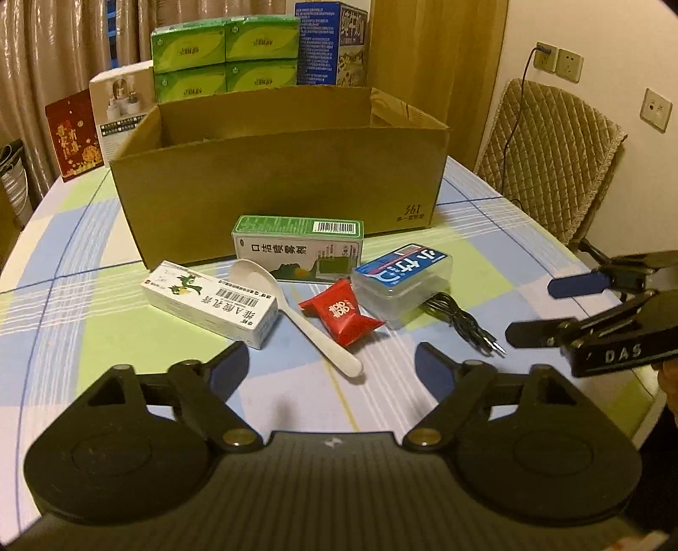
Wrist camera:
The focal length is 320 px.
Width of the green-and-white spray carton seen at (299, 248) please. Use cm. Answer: Just about 6.4 cm.
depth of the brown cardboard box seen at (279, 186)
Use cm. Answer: Somewhere near 29.7 cm.
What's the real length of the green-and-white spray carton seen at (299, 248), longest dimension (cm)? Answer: It comes to about 12.0 cm.
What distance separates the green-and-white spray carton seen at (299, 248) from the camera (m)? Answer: It's 0.292 m away.
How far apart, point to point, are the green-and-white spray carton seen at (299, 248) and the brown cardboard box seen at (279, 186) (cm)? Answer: Around 6.4 cm, point to point.
